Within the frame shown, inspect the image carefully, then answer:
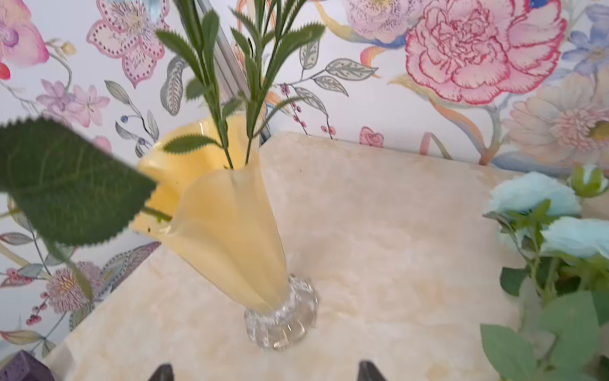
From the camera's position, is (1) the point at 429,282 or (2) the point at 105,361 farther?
(2) the point at 105,361

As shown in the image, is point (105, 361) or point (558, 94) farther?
point (105, 361)

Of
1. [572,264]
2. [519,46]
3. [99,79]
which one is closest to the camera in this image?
[572,264]

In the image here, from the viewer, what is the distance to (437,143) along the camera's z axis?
52.0cm

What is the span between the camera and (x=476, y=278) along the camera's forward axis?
1.263 feet

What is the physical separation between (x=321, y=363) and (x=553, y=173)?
0.334 metres

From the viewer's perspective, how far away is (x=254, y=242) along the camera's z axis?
321mm

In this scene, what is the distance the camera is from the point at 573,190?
38.2 centimetres

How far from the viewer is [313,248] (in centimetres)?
48.9

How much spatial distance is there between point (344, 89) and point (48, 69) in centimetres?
44.9

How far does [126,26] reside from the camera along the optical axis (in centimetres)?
55.6

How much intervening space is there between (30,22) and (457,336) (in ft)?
2.139

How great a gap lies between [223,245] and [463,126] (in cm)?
34.1

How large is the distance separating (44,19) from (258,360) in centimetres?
53.2

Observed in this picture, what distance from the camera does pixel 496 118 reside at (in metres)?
0.443

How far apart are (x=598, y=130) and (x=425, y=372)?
28.1 cm

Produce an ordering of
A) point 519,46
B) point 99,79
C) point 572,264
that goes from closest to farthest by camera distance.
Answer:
point 572,264
point 519,46
point 99,79

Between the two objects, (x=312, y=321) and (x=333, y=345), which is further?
(x=312, y=321)

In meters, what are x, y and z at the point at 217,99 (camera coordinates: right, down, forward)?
(-0.054, -0.052, 0.211)

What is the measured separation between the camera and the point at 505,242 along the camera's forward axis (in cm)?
40.3

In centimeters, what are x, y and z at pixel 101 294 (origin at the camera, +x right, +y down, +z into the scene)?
(-37.5, 17.8, 61.7)

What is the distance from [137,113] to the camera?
1.954 feet

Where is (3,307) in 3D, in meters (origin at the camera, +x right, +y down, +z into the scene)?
(-0.478, 0.174, 0.515)
